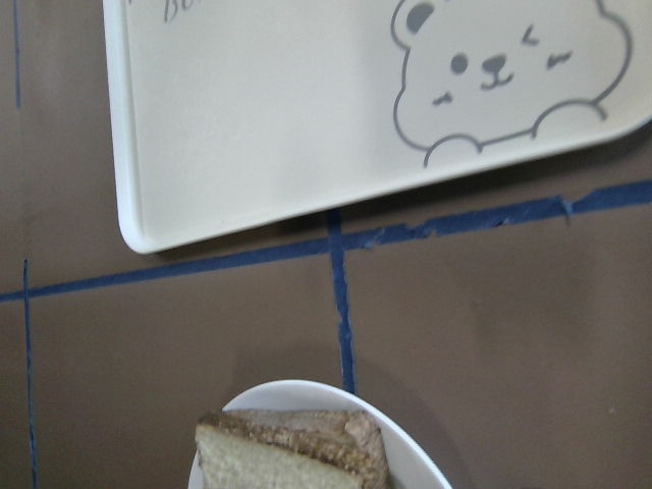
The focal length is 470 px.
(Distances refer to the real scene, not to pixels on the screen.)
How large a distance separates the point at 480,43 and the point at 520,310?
136mm

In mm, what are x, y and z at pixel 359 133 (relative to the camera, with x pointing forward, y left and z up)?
(279, -19, 65)

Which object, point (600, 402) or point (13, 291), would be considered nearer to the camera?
point (600, 402)

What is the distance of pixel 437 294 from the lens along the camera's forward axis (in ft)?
0.83

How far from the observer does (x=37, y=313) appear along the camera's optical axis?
49.0 cm

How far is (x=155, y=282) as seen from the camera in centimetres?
38.3

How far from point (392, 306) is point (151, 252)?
0.663 ft

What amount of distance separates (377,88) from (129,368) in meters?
0.30

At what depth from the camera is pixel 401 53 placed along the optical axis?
0.870 feet

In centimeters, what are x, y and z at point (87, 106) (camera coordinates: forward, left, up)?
(44.7, 22.8, 13.0)

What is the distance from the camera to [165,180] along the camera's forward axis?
1.235 ft

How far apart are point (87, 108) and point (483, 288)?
15.76 inches

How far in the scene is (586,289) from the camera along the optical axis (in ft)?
0.70

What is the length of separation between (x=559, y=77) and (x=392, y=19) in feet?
0.33

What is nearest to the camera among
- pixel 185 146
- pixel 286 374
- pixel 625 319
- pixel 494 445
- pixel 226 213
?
pixel 625 319

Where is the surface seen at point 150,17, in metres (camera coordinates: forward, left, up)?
(0.394, 0.148, 0.189)

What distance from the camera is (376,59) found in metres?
0.27

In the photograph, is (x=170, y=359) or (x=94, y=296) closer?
(x=170, y=359)

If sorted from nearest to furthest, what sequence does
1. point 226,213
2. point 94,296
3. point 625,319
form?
point 625,319, point 226,213, point 94,296

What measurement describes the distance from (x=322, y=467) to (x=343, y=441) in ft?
0.05

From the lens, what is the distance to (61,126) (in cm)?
47.2

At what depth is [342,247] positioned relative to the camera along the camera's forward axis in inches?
11.22

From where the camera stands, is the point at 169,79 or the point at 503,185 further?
the point at 169,79
